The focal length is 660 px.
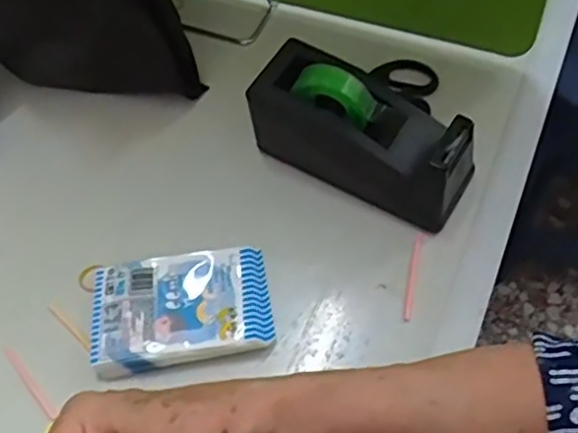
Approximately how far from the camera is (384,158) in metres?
0.423

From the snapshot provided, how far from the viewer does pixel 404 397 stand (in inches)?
12.77

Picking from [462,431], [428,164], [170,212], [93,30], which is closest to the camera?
[462,431]

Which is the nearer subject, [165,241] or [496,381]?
[496,381]

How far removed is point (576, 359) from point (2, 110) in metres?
0.461

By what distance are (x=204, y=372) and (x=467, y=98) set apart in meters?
0.281

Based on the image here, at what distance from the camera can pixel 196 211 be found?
50.0cm

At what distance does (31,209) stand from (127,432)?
26.2 cm

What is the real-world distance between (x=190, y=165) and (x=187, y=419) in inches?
9.68

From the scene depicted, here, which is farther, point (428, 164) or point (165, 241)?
point (165, 241)

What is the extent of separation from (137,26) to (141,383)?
0.239m

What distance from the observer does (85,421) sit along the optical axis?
30.4cm

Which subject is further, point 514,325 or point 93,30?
point 514,325

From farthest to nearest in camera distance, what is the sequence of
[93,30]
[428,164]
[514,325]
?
[514,325], [93,30], [428,164]

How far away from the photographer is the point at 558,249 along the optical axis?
1073 mm

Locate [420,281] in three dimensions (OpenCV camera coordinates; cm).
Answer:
(8.7, 4.3, 43.3)

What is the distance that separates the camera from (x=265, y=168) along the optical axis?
49.1 centimetres

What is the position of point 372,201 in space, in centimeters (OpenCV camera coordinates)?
(5.8, -1.1, 45.6)

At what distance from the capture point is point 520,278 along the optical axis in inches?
44.13

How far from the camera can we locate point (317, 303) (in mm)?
440

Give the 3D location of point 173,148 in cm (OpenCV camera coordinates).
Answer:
(-8.7, -5.2, 50.8)

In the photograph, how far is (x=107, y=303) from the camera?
1.430 feet

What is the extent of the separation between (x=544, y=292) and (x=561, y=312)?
0.042 m
